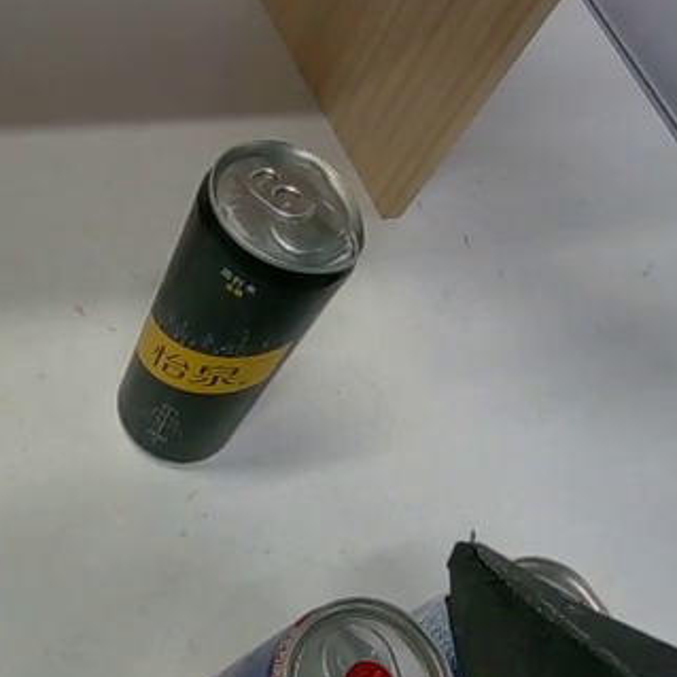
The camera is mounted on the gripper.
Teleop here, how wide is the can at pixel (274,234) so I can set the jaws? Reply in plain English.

Something like 5.2 cm.

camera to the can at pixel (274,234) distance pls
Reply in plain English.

About 26.3 cm from the camera.

